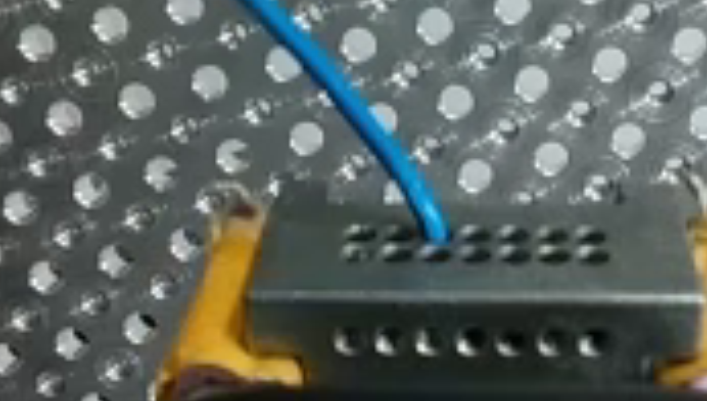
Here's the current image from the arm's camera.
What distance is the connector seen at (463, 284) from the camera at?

112 millimetres.

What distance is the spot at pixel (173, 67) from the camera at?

330 millimetres.

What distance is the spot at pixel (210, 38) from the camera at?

328 millimetres.

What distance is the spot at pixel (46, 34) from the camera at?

330 millimetres.

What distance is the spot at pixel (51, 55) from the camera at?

331 millimetres.

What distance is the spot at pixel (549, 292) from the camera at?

111 millimetres.

